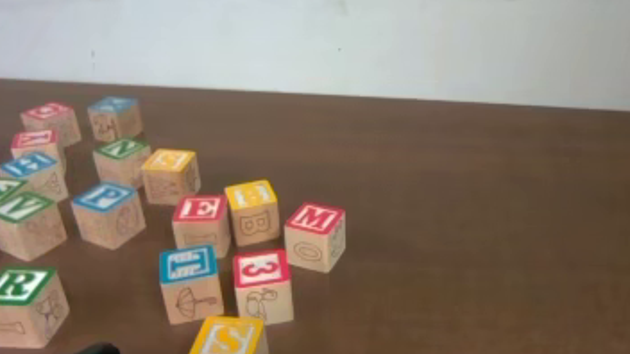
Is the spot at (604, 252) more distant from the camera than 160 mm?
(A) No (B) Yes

B

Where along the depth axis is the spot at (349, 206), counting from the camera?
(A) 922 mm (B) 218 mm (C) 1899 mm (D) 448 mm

D

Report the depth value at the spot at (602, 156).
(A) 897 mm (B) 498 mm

B

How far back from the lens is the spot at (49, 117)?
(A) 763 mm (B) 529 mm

B

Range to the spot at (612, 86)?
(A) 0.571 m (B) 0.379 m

A

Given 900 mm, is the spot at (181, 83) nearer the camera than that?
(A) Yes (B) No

A

